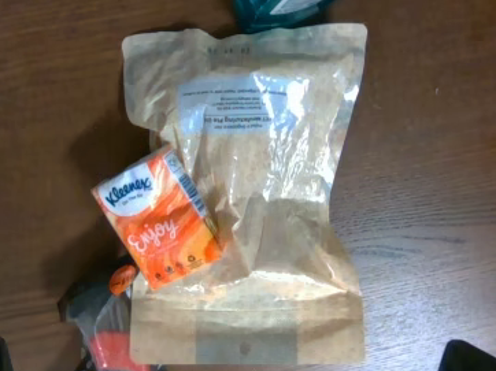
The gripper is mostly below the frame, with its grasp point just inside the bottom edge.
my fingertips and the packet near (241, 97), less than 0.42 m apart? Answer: Yes
